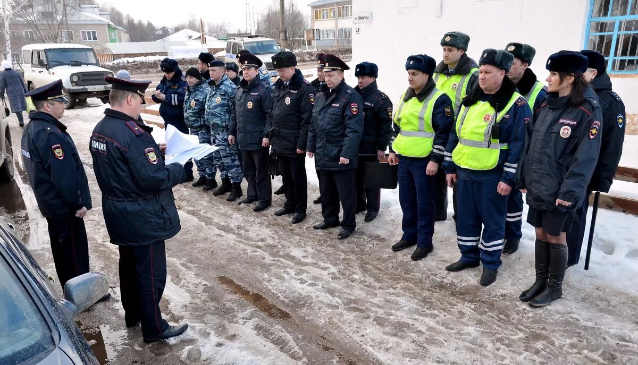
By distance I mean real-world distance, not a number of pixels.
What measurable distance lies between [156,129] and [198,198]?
5301 millimetres

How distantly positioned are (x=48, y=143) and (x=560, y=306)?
14.1 feet

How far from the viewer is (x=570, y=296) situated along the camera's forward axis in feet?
12.5

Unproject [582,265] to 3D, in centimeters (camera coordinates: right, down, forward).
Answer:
(249, 79, 423)

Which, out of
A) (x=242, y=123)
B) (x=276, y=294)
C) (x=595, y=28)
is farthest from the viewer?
(x=595, y=28)

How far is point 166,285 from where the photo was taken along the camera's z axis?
435cm

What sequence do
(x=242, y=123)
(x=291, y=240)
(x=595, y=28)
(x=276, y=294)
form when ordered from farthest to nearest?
(x=595, y=28), (x=242, y=123), (x=291, y=240), (x=276, y=294)

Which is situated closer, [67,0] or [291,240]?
[291,240]

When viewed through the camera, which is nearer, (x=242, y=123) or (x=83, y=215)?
(x=83, y=215)

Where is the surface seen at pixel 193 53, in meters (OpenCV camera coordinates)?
(-11.98, -12.36, 42.91)

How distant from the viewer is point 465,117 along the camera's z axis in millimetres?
4004

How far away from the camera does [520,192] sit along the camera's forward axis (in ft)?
15.0

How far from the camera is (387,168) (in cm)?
506

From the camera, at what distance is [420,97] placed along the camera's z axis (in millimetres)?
4422

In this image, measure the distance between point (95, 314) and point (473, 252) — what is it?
11.5 feet

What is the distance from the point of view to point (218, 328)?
362 centimetres

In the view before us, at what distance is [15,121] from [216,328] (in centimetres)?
1431

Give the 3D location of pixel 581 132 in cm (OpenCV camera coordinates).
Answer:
(193, -37, 329)

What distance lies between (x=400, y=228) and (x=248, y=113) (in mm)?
2568

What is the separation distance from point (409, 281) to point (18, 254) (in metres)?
3.11

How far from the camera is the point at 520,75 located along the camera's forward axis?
4.34 meters

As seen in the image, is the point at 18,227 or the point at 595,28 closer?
the point at 18,227

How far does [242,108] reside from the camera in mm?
6191
